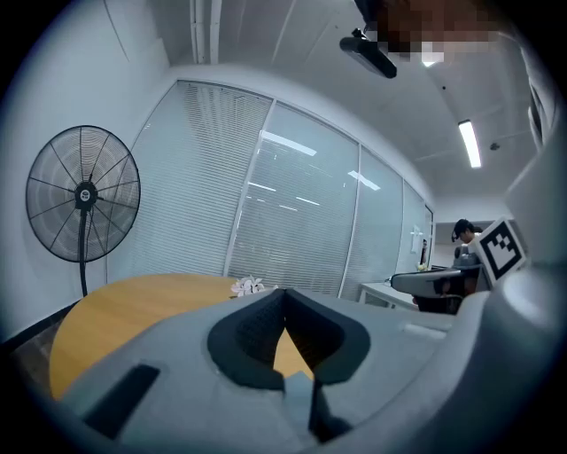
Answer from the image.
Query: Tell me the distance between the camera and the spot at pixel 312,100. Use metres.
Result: 1.18
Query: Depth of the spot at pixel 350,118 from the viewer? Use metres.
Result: 1.36
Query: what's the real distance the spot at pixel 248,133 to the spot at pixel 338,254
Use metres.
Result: 1.35
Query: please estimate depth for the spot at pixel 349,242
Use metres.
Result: 1.26
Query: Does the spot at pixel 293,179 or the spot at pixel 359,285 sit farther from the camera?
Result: spot at pixel 359,285
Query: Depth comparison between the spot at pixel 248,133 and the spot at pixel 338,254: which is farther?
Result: spot at pixel 338,254
